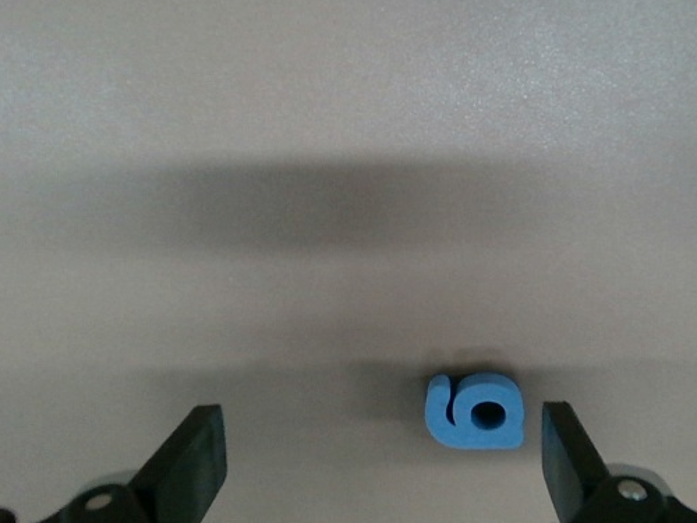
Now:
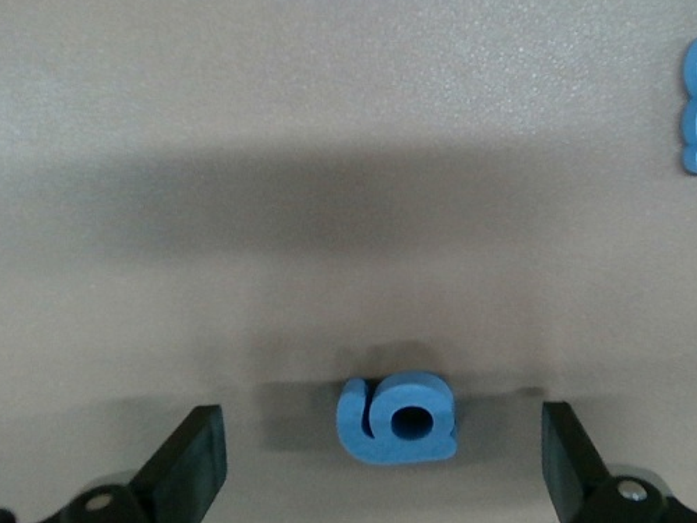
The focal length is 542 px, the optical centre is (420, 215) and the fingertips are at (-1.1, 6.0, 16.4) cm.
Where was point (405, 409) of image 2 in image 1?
[484, 403]
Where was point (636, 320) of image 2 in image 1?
[679, 344]
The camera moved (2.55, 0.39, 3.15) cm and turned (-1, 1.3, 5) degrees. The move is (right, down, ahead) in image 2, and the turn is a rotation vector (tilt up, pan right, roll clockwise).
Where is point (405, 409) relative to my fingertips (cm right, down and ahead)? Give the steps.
In image 1: (484, 403)
Lens distortion: small
Corrected for the turn = (484, 403) rotated by (1, -1.3, -5) degrees = (487, 386)
Shift in x = 487 - 405 = 82 px
Pixels from centre = 487 - 420 = 67 px
Depth = (focal length · move right - pixels from centre · move ahead) / shift = (542 · 2.55 - 67 · 3.15) / 82 = (1382.1 - 211.05) / 82 = 1171.05 / 82 = 14.3 cm
Right of the camera = (x - centre x) · depth / focal length = (405 - 420) · 14.3 / 542 = -0.4 cm
Down from the camera = (y - centre y) · depth / focal length = (409 - 215) · 14.3 / 542 = 5.1 cm
From the fingertips = (right, down, depth) - fingertips = (-0.4, 5.1, 14.3) - (-1.1, 6.0, 16.4) = (0.7, -0.9, -2.1) cm
Is that point where the fingertips would close? maybe
